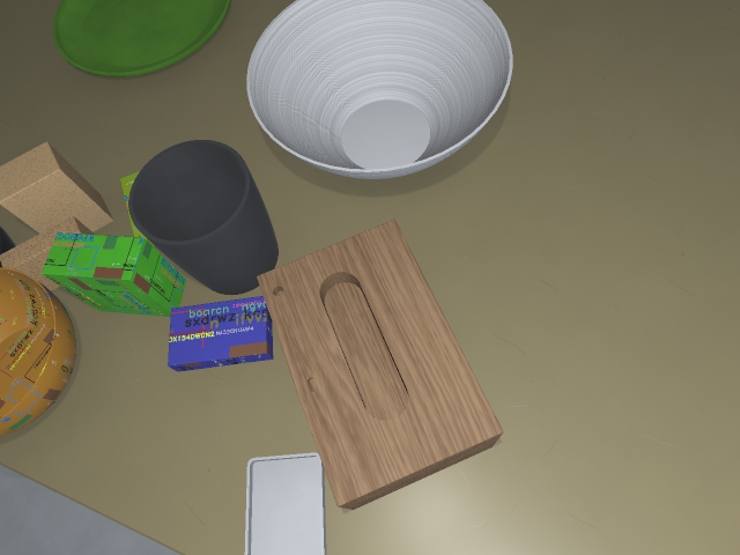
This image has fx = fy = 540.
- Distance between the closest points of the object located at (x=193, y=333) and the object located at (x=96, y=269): 0.4 centimeters
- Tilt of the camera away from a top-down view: 25°
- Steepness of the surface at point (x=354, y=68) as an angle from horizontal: 51°
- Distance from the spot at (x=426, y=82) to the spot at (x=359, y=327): 28.4 centimeters
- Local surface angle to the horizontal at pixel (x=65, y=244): 0°
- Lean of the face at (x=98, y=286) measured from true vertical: 0°
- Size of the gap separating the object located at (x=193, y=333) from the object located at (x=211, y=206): 1.2 centimeters
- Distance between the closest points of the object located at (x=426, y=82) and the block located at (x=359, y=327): 3.6 centimeters
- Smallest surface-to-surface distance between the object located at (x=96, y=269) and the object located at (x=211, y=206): 0.5 centimeters
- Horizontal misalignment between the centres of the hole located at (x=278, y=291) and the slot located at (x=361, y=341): 7.9 centimeters
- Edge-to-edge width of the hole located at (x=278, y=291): 0.8 centimeters
